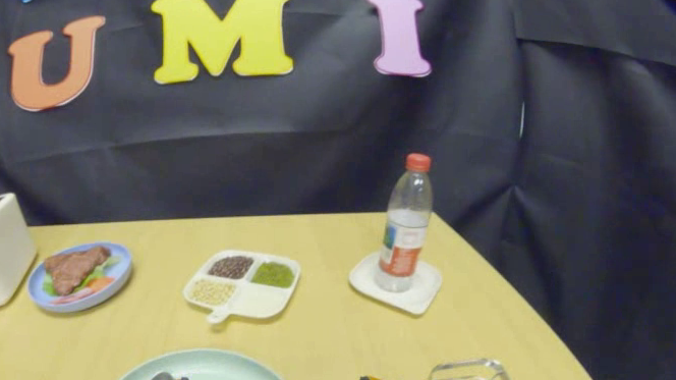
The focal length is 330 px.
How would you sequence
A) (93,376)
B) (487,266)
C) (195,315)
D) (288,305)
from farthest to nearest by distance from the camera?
(487,266), (288,305), (195,315), (93,376)

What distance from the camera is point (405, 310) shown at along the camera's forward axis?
1.418 ft

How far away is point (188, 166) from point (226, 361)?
2.068 feet

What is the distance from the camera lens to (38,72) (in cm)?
53.3

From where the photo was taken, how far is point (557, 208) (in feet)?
2.652

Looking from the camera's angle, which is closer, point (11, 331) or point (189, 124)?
point (11, 331)

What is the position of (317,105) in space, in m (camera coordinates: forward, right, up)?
(0.841, -0.047, 0.257)

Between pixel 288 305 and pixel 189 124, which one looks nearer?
pixel 288 305

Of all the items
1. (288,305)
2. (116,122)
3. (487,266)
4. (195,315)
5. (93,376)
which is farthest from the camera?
(116,122)

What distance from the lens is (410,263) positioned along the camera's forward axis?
46.6cm

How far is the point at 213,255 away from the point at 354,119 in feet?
1.813

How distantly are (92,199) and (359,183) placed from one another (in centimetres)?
75.5

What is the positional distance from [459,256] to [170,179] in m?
0.724

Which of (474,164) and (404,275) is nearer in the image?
(404,275)

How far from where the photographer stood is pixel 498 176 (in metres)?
0.958

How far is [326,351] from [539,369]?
299 mm

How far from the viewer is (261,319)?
39.6 centimetres

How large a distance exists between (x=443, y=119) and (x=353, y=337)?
772 mm

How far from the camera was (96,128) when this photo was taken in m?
0.663

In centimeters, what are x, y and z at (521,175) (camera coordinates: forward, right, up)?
(93.3, 59.2, 7.9)

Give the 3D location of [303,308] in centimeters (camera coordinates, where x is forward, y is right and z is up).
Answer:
(43.1, -4.5, -18.9)

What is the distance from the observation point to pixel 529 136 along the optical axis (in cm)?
88.9

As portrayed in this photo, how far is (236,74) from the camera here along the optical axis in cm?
76.3
